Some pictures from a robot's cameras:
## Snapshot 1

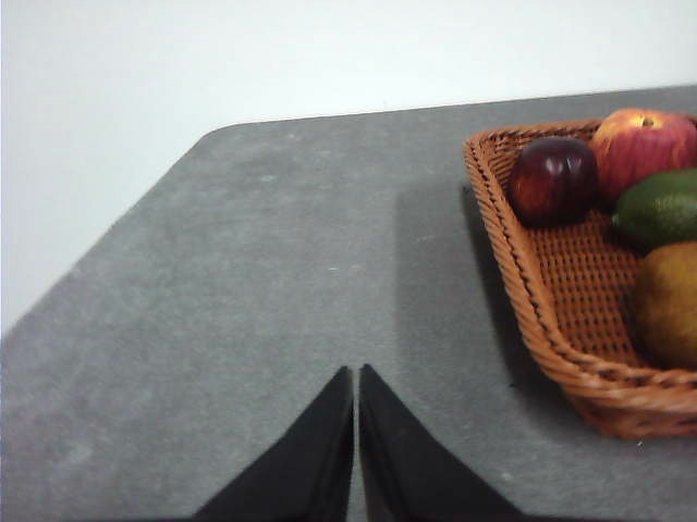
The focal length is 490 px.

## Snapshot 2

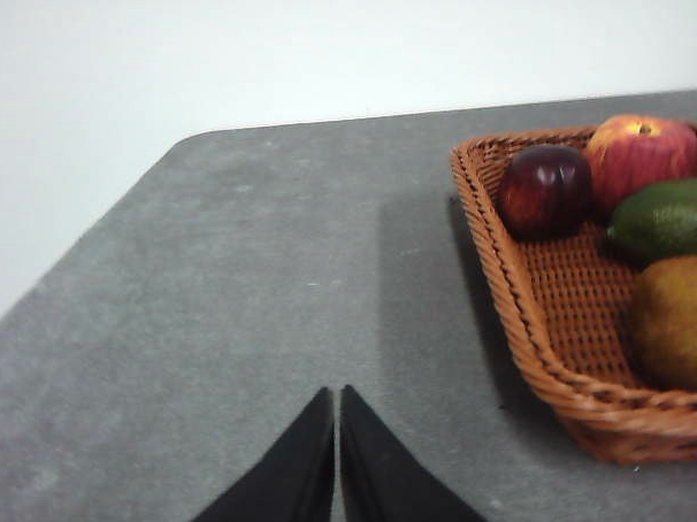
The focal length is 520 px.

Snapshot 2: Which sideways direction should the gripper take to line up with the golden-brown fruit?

right

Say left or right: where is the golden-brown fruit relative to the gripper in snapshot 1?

right

